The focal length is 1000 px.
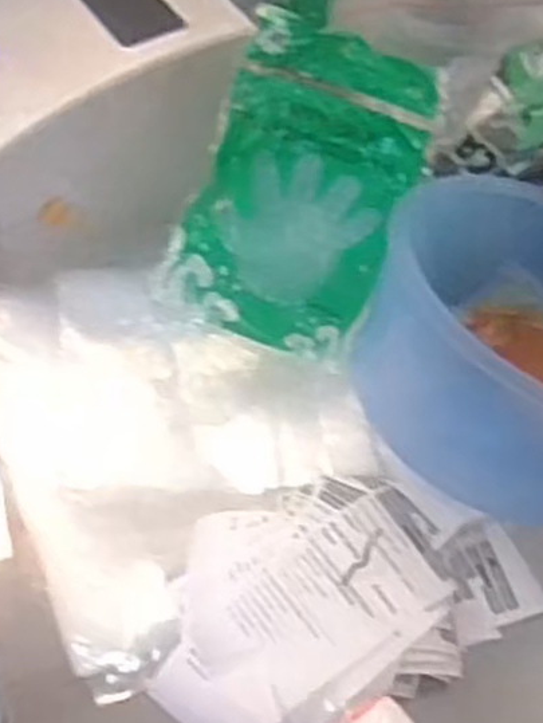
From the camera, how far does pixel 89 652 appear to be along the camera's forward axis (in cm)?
59.4

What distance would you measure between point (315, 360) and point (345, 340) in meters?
0.02

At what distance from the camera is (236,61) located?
684 mm

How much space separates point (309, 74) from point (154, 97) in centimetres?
10.4

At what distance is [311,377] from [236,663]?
214 millimetres

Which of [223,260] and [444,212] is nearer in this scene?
[223,260]

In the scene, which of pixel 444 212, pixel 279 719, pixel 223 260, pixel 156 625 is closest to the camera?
pixel 279 719

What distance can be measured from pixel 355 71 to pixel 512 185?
0.493ft

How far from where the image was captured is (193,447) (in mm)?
674

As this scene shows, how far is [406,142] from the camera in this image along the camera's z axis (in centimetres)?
67.9

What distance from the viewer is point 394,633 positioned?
0.57m

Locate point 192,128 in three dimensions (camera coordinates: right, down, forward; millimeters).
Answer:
(-54, -159, 702)

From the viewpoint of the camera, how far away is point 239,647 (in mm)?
567

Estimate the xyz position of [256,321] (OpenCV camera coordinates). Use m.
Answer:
(-0.010, -0.026, 0.674)

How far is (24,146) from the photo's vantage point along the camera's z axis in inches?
26.53

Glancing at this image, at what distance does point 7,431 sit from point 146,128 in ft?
0.74

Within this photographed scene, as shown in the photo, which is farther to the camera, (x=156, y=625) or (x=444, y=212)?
(x=444, y=212)

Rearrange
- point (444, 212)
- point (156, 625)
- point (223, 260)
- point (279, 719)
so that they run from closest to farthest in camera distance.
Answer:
point (279, 719) < point (156, 625) < point (223, 260) < point (444, 212)

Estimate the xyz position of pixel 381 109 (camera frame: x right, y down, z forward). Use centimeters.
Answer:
(7.2, -16.3, 66.6)

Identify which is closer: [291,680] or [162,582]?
[291,680]

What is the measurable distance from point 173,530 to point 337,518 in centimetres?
10.6

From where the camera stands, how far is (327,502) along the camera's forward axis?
2.026 ft

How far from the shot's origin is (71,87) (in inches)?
26.53
